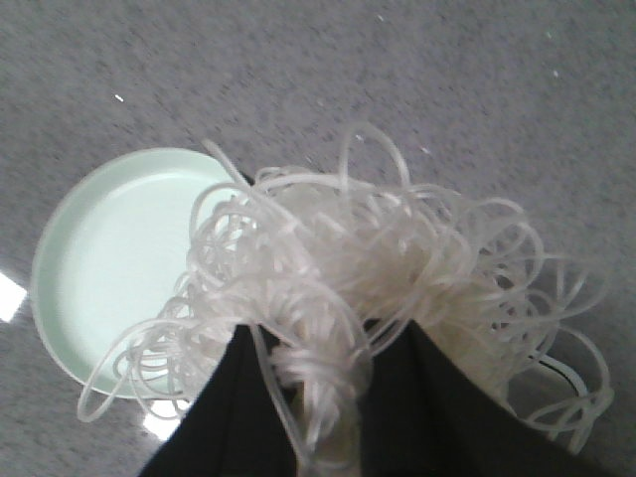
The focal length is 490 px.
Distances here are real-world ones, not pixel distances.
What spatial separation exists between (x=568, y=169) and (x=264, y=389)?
0.34 meters

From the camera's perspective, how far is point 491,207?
1.163 feet

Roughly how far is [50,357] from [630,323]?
400mm

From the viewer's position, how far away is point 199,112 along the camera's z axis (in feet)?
1.38

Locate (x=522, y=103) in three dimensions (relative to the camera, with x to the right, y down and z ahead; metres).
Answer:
(0.161, -0.095, 0.382)

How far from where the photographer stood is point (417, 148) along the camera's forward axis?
381 millimetres

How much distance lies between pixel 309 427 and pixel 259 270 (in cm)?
4.4

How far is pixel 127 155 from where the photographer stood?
0.39 meters

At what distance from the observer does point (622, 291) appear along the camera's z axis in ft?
1.06

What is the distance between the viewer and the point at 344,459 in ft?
0.32

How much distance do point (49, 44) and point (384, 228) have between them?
0.47m

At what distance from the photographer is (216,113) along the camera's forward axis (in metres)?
0.42

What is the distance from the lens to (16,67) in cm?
46.8

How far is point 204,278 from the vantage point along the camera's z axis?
14.6 centimetres

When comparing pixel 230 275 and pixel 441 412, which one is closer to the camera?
pixel 441 412

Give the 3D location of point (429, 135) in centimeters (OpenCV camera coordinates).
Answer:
(9.0, -7.1, 38.4)

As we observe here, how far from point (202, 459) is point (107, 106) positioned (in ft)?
1.40

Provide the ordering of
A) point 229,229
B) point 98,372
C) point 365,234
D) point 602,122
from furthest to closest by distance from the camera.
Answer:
point 602,122 > point 98,372 > point 229,229 > point 365,234

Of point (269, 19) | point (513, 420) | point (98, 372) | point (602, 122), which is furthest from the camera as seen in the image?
point (269, 19)

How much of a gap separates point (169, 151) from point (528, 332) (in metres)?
0.29

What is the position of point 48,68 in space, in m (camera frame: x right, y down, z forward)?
(-0.249, -0.148, 0.462)

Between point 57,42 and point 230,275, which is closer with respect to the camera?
point 230,275
